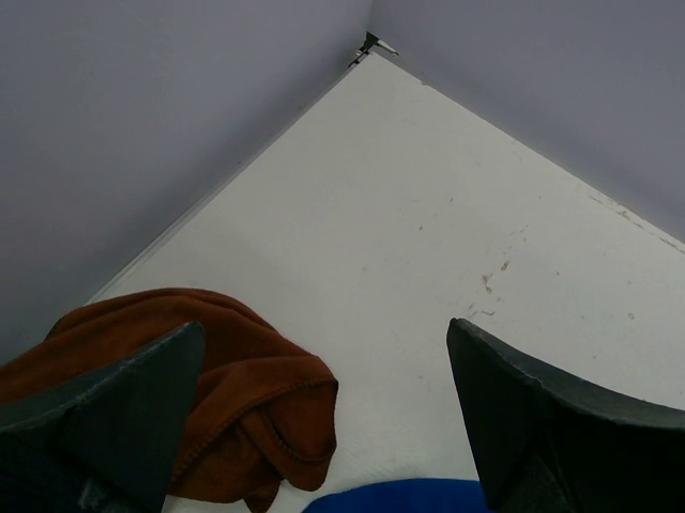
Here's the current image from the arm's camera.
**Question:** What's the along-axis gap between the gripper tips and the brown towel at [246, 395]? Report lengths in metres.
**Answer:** 0.054 metres

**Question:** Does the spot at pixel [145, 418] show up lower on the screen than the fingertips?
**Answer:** yes

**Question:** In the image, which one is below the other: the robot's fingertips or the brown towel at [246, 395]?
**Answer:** the brown towel at [246, 395]

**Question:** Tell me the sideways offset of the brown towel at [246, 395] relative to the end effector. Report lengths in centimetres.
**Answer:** 7.0 centimetres to the left

